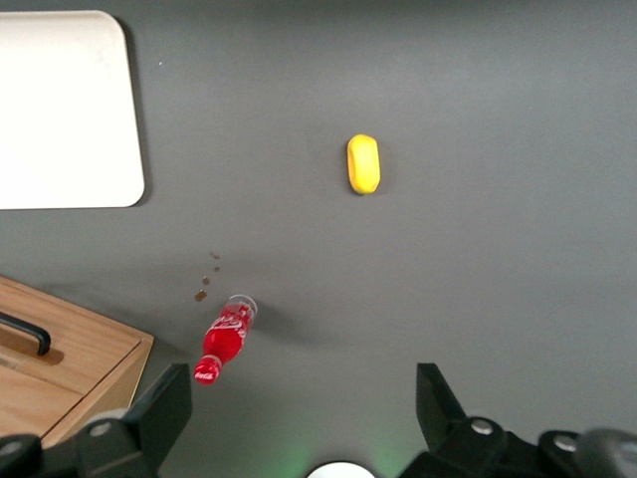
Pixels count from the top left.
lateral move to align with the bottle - 5 inches left
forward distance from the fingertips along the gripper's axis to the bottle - 13 inches
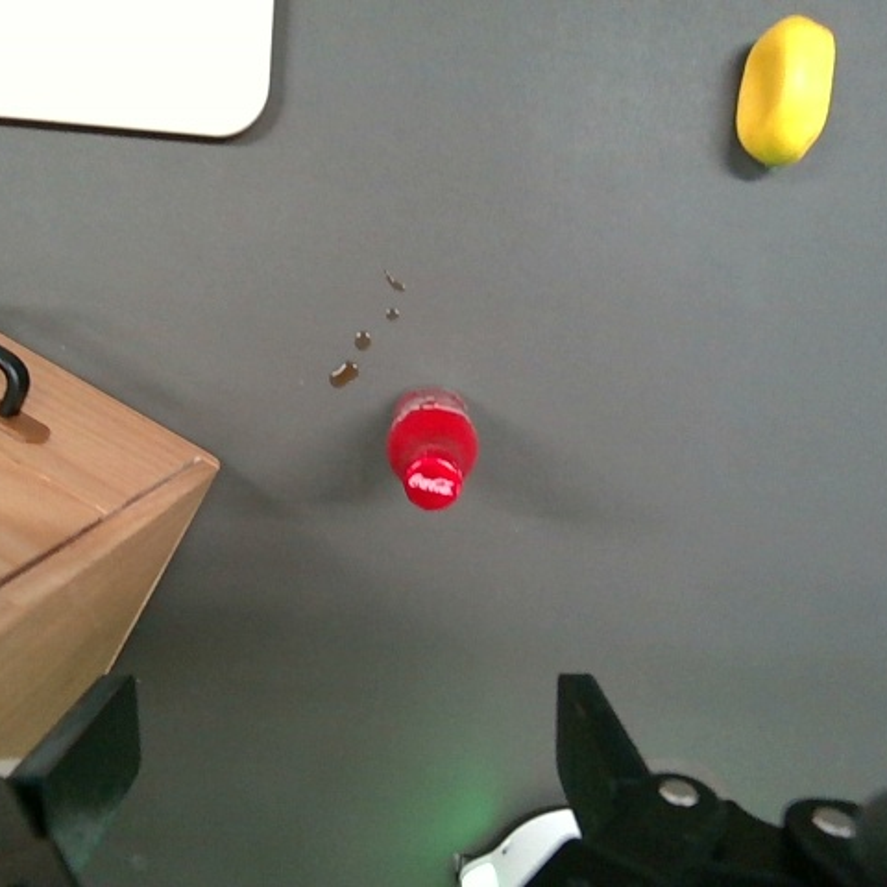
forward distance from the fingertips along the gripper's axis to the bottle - 9 inches
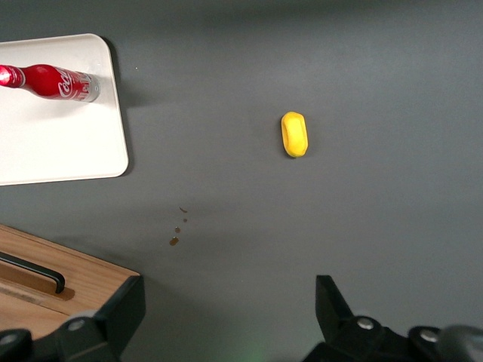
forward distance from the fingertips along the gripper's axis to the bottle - 12 inches
